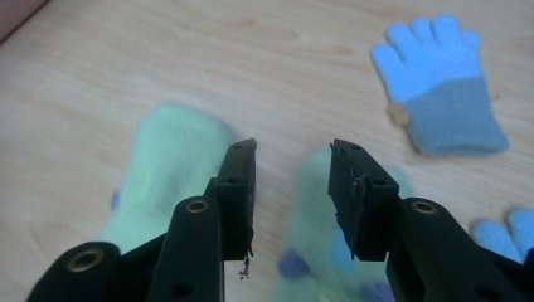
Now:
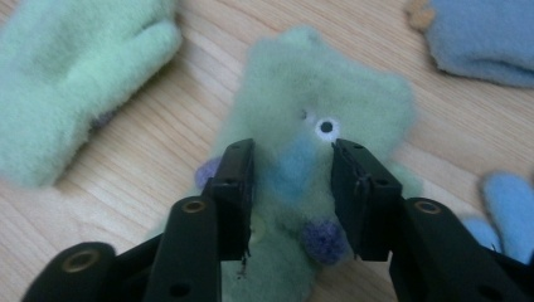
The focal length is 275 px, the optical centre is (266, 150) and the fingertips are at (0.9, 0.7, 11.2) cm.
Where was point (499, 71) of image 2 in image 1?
[462, 150]
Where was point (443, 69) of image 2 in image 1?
[425, 154]
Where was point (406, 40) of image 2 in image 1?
[394, 134]
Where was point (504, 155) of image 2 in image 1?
[480, 206]
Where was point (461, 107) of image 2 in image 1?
[443, 176]
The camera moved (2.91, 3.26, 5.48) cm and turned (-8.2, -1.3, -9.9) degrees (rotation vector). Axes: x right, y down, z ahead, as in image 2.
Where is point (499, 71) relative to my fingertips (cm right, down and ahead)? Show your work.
Match in image 1: (462, 150)
Lens distortion: small
With the camera's turn undone = (462, 150) rotated by (8.2, 1.3, 9.9) degrees = (472, 145)
Shift in y = 145 − 71 = 74 px
Pixels from centre = 145 − 150 = -5 px
Depth = (focal length × move down − pixels from centre × move ahead) / shift = (275 × 3.26 − (-5) × 5.48) / 74 = (896.5 − (-27.4)) / 74 = 923.9 / 74 = 12.5 cm
Right of the camera ≈ 10.7 cm
Down from the camera ≈ -3.7 cm
From the fingertips = (right, down, depth) − fingertips = (10.7, -3.7, 12.5) − (0.9, 0.7, 11.2) = (9.8, -4.4, 1.3) cm
Is that point where the fingertips would close? no
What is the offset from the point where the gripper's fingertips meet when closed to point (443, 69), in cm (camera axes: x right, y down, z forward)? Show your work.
Match in image 1: (425, 154)
Lens distortion: small
With the camera's turn undone = (425, 154) rotated by (8.2, 1.3, 9.9) degrees = (434, 143)
Shift in y = 143 − 69 = 74 px
Pixels from centre = 143 − 150 = -7 px
Depth = (focal length × move down − pixels from centre × move ahead) / shift = (275 × 3.26 − (-7) × 5.48) / 74 = (896.5 − (-38.36)) / 74 = 934.86 / 74 = 12.6 cm
Right of the camera = (x − centre x) × depth / focal length = (443 − 266) × 12.6 / 275 = 8.1 cm
Down from the camera = (y − centre y) × depth / focal length = (69 − 150) × 12.6 / 275 = -3.7 cm
From the fingertips = (right, down, depth) − fingertips = (8.1, -3.7, 12.6) − (0.9, 0.7, 11.2) = (7.2, -4.4, 1.4) cm
Is that point where the fingertips would close? no
